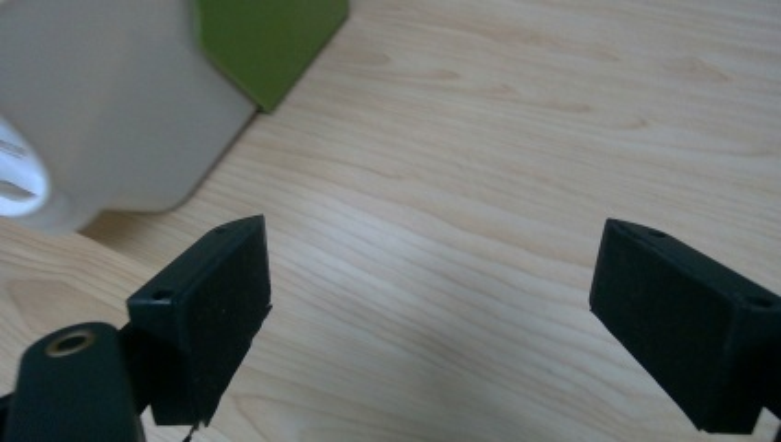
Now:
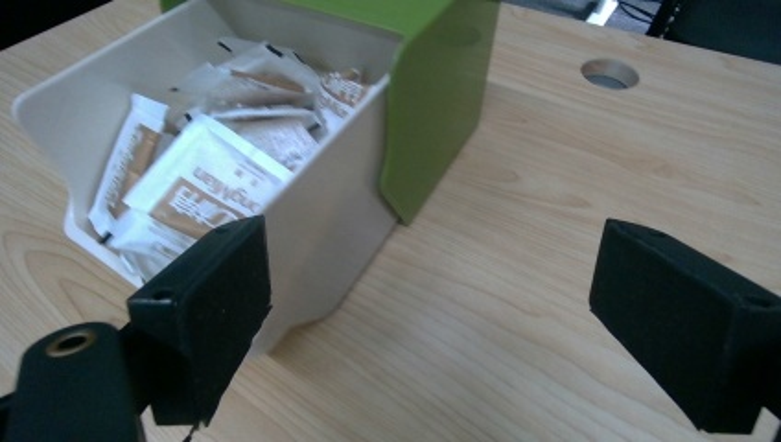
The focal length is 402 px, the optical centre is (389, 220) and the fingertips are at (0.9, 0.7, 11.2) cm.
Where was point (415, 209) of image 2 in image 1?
[277, 96]
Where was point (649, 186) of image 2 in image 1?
[518, 55]
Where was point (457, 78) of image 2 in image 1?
out of view
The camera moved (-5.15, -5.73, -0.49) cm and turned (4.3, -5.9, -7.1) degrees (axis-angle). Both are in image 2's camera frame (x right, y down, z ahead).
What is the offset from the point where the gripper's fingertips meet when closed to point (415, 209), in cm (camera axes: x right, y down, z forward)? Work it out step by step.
Same point in image 1: (277, 96)
Lens distortion: small
Corrected for the turn = (277, 96) rotated by (-4.3, 5.9, 7.1) degrees = (336, 121)
Shift in y = 121 - 209 = -88 px
Pixels from centre = 121 - 220 = -99 px
Depth = (focal length * move down - pixels from centre * move ahead) / shift = (402 * (-5.73) - (-99) * (-0.49)) / (-88) = (-2303.46 - 48.51) / (-88) = -2351.97 / (-88) = 26.7 cm
Right of the camera = (x - centre x) * depth / focal length = (415 - 389) * 26.7 / 402 = 1.7 cm
Down from the camera = (y - centre y) * depth / focal length = (209 - 220) * 26.7 / 402 = -0.7 cm
Offset = (right, down, depth) - fingertips = (1.7, -0.7, 26.7) - (0.9, 0.7, 11.2) = (0.8, -1.4, 15.5) cm
Between the fingers? no
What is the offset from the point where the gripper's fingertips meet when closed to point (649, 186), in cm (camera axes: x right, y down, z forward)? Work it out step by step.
Same point in image 1: (518, 55)
Lens distortion: small
Corrected for the turn = (518, 55) rotated by (-4.3, 5.9, 7.1) degrees = (579, 103)
Shift in y = 103 - 186 = -83 px
Pixels from centre = 103 - 220 = -117 px
Depth = (focal length * move down - pixels from centre * move ahead) / shift = (402 * (-5.73) - (-117) * (-0.49)) / (-83) = (-2303.46 - 57.33) / (-83) = -2360.79 / (-83) = 28.4 cm
Right of the camera = (x - centre x) * depth / focal length = (649 - 389) * 28.4 / 402 = 18.4 cm
Down from the camera = (y - centre y) * depth / focal length = (186 - 220) * 28.4 / 402 = -2.4 cm
Offset = (right, down, depth) - fingertips = (18.4, -2.4, 28.4) - (0.9, 0.7, 11.2) = (17.5, -3.1, 17.2) cm
Between the fingers? no
